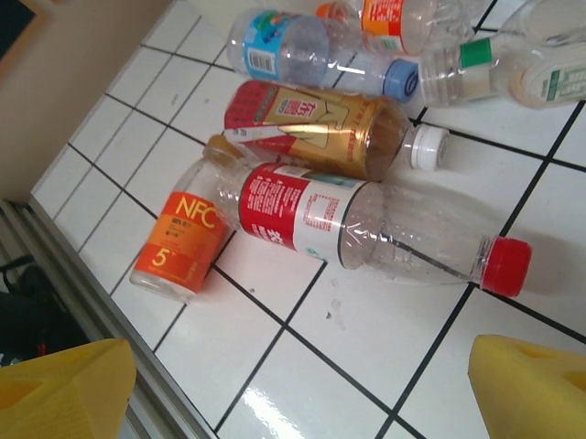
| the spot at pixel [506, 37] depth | 0.249 m. |
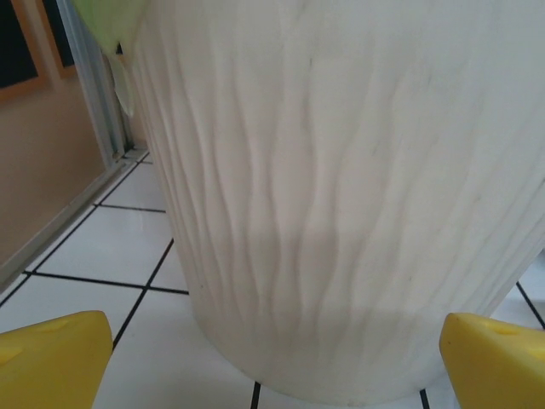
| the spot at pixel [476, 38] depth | 0.068 m. |
